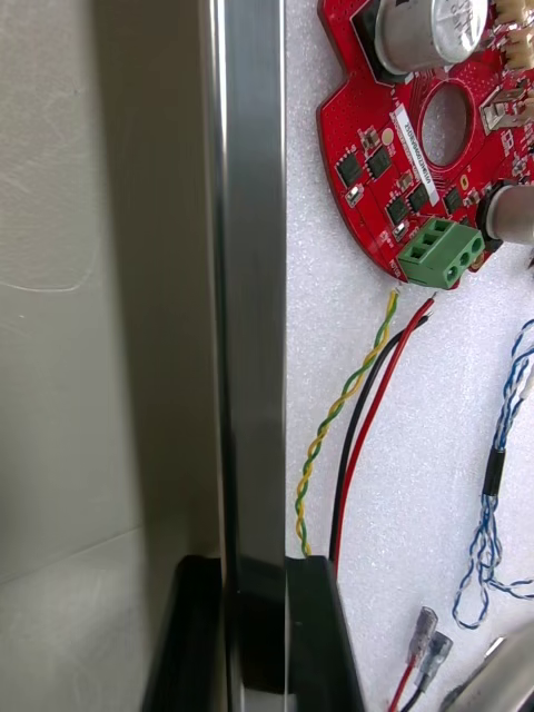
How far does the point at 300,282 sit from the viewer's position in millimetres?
104

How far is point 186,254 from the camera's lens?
3.53 inches

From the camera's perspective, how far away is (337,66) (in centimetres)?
9.2

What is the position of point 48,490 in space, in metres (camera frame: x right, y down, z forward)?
(-0.040, 0.026, 0.084)

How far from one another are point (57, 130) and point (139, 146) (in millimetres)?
14

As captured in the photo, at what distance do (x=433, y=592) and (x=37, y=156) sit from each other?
0.201 metres

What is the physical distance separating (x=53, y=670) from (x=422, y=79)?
15.5cm

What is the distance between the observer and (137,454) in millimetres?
93

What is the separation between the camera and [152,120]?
80 millimetres

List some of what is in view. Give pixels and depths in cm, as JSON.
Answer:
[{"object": "board", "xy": [413, 134], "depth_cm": 10.5}]

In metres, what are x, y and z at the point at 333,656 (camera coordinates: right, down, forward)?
(0.013, 0.050, 0.072)

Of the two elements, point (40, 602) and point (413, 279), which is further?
point (413, 279)

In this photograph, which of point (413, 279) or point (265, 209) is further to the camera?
point (413, 279)

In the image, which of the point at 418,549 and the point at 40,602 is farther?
the point at 418,549

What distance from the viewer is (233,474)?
0.076 meters

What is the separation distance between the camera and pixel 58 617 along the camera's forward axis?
91mm

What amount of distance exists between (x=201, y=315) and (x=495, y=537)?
0.611 ft

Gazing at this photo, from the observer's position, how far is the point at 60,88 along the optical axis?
0.071 meters
